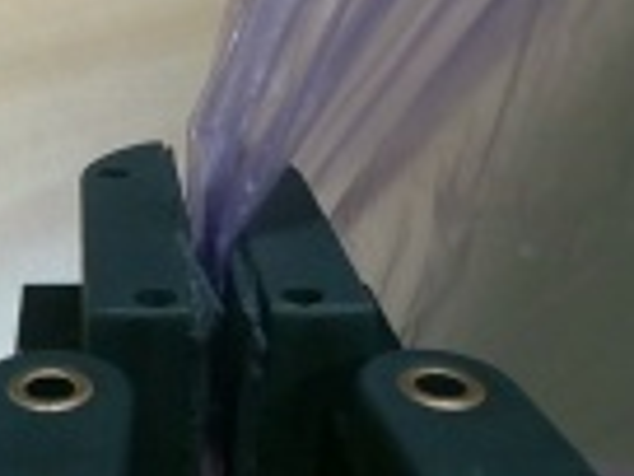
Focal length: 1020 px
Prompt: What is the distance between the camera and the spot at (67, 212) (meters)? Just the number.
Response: 0.219

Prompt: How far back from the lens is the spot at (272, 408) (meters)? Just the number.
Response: 0.084

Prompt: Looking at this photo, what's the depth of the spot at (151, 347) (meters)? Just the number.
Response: 0.082

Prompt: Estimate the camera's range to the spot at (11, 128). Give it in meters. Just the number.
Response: 0.227

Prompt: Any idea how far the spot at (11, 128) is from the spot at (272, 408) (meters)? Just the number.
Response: 0.162

